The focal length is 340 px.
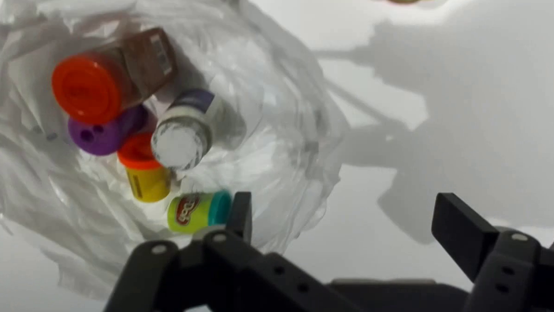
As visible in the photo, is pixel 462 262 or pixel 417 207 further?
pixel 417 207

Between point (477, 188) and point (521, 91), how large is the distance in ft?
0.355

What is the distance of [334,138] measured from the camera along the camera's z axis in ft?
1.098

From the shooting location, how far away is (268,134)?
335 mm

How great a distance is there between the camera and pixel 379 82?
1.034 ft

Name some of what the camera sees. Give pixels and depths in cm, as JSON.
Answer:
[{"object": "red lid", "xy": [138, 153], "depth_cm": 31.5}, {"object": "red-lidded brown jar", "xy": [149, 63], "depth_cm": 25.8}, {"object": "white bottle", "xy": [180, 143], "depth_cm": 25.6}, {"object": "teal lid", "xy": [219, 208], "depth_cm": 34.2}]

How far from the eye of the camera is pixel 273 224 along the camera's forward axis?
1.204 feet

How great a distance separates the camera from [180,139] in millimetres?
255

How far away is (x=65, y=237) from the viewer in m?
0.313

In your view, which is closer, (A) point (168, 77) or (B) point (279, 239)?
(A) point (168, 77)

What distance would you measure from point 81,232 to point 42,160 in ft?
0.250

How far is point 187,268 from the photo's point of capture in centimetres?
10.9

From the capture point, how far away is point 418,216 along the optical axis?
388 mm

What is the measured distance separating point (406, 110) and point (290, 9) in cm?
14.4

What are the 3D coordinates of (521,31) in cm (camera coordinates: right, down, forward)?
(20.6, -10.5, 28.6)

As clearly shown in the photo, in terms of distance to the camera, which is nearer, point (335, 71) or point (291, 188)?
point (335, 71)

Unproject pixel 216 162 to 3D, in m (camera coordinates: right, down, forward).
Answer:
(-0.062, 0.006, 0.350)

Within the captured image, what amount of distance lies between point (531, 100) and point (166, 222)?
38.7cm
